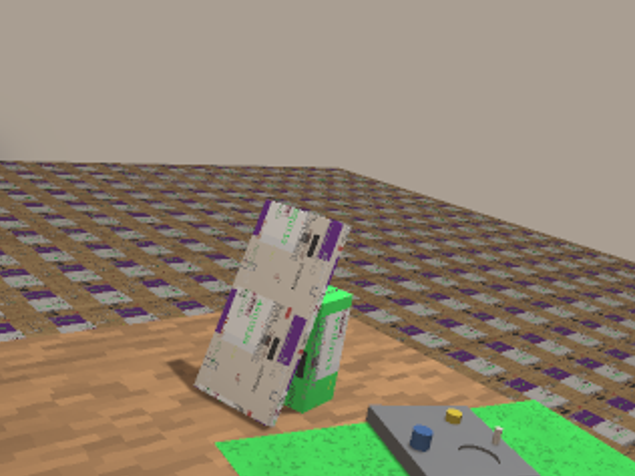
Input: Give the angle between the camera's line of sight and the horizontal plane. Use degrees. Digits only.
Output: 14
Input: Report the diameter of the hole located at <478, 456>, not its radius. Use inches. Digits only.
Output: 1.7
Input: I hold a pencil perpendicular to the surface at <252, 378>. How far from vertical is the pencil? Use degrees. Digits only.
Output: 70
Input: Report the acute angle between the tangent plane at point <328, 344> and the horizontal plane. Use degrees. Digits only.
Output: 90
